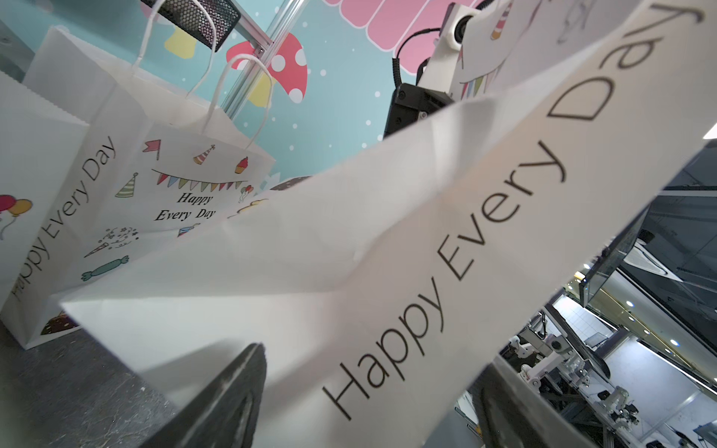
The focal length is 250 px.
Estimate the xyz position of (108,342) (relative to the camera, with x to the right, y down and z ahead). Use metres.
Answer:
(-0.086, 0.040, 0.085)

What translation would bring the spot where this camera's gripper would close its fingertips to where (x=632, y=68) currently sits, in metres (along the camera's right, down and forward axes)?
(0.062, -0.082, -0.038)

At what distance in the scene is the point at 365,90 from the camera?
75.4cm

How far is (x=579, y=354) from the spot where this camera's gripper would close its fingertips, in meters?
0.741

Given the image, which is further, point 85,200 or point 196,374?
point 85,200

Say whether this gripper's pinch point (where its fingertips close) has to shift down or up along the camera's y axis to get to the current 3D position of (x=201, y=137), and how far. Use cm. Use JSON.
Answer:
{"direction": "up", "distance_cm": 13.4}

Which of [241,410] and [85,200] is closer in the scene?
[241,410]

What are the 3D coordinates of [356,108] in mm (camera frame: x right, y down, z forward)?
(-16, -311, 763)

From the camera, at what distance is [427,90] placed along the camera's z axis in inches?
9.54

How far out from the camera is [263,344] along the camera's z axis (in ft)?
0.301

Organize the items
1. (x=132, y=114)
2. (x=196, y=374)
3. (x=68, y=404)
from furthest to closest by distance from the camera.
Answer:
(x=68, y=404) → (x=132, y=114) → (x=196, y=374)

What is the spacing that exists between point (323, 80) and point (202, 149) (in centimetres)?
58.1

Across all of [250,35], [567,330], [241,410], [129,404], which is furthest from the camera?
[250,35]

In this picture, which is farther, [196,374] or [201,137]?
[201,137]

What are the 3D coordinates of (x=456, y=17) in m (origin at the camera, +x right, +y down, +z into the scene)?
(0.092, -0.182, 0.243)

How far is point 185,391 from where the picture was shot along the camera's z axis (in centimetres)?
9.0

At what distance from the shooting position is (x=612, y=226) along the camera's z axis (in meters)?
0.062

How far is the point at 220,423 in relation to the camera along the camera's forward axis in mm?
60

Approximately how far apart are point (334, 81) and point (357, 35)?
5.37 inches

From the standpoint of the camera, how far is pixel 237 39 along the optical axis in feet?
2.256

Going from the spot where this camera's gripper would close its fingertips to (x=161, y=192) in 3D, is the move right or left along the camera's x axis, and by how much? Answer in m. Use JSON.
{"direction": "left", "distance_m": 0.223}

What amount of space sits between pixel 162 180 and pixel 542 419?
1.123 ft

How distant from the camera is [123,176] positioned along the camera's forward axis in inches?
9.18

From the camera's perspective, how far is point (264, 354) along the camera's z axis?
85mm

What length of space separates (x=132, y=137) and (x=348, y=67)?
0.657 meters

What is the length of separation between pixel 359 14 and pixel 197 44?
446 millimetres

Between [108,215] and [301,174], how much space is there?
0.583 meters
